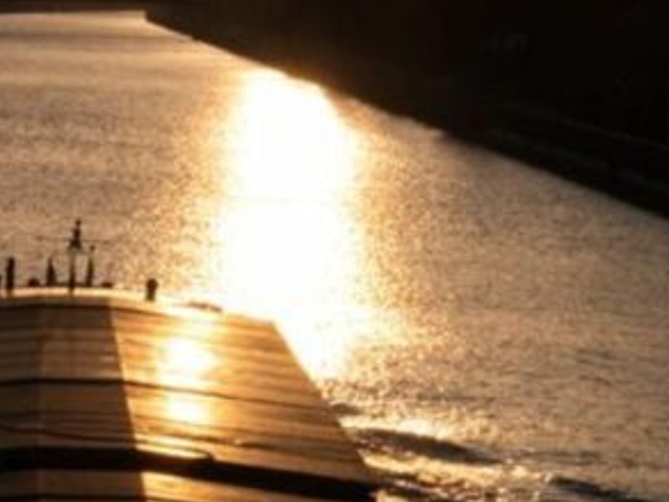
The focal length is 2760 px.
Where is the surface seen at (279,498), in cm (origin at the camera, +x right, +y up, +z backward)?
(-56, -255, -2852)

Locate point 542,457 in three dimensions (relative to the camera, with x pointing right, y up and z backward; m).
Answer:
(3.13, -3.11, -41.80)

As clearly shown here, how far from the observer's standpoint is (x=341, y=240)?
75281 millimetres

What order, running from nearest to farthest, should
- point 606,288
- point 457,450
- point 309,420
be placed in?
point 309,420
point 457,450
point 606,288

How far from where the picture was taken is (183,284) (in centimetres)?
6428

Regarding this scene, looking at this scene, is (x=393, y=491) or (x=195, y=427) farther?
(x=393, y=491)

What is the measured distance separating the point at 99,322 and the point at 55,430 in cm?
862

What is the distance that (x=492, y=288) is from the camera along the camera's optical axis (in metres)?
64.4

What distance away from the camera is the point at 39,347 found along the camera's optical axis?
119ft

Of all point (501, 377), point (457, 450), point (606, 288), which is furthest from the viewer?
point (606, 288)

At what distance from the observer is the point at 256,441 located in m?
31.6

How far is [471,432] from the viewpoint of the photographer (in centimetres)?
4394

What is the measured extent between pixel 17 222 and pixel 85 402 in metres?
44.7

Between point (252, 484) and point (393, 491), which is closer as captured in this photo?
point (252, 484)

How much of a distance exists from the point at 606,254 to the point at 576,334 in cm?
1730

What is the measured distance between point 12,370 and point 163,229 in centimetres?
4179

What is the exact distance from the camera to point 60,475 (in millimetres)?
27559

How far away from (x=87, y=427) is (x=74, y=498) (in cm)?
378

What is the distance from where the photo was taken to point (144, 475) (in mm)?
27942

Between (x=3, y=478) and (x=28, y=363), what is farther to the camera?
(x=28, y=363)

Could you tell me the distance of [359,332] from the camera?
57.0 meters

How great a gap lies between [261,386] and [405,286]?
93.7 feet

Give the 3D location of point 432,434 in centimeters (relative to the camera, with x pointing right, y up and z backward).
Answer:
(155, -290, -4375)
